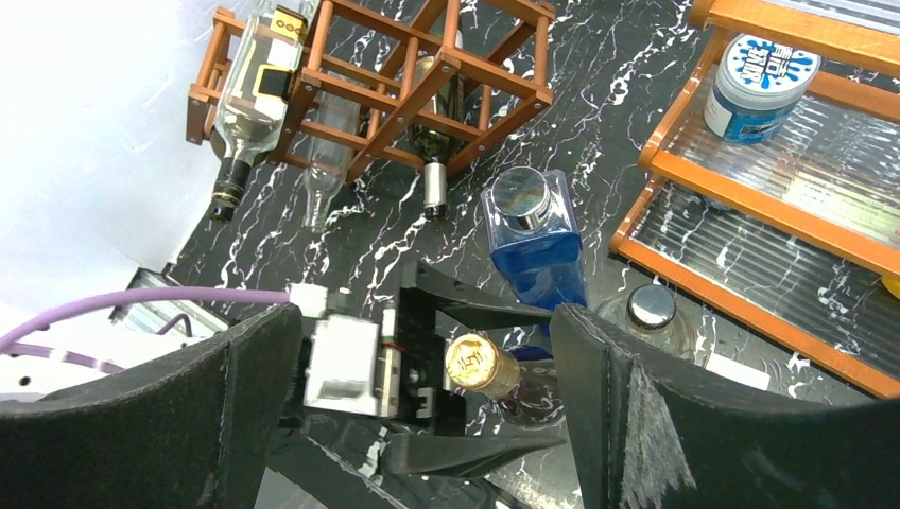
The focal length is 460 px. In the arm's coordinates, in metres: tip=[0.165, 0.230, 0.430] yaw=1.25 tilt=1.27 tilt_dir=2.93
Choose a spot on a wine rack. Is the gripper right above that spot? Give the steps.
Wine rack: at (448, 42)
Going straight down, the gripper lands at: (500, 361)
Gap right in the image ~ -0.053 m
Gap up in the image ~ 0.313 m
Image right, in the arm's axes = (cos(yaw), sin(yaw)) = (cos(1.25), sin(1.25)) = (0.315, 0.949)
Image up, in the arm's axes = (-sin(yaw), cos(yaw)) = (-0.949, 0.315)
Move = gap right * image right + gap up * image up = -0.053 * (0.315, 0.949) + 0.313 * (-0.949, 0.315) = (-0.314, 0.048) m
Target = tip + move = (0.165, 0.230) + (-0.314, 0.048) = (-0.149, 0.278) m
Distance to move = sqrt((-0.314)**2 + 0.048**2) = 0.318 m
Lined up (within 0.02 m)? 0.318 >= 0.02, so no
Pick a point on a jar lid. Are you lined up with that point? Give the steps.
Jar lid: at (766, 66)
Going straight down, the gripper lands at: (500, 361)
Gap right in the image ~ 0.195 m
Gap up in the image ~ 0.220 m
Image right, in the arm's axes = (cos(yaw), sin(yaw)) = (cos(1.25), sin(1.25)) = (0.315, 0.949)
Image up, in the arm's axes = (-sin(yaw), cos(yaw)) = (-0.949, 0.315)
Move = gap right * image right + gap up * image up = 0.195 * (0.315, 0.949) + 0.220 * (-0.949, 0.315) = (-0.147, 0.254) m
Target = tip + move = (0.165, 0.230) + (-0.147, 0.254) = (0.018, 0.484) m
Distance to move = sqrt((-0.147)**2 + 0.254**2) = 0.293 m
Lined up (within 0.02 m)? 0.293 >= 0.02, so no
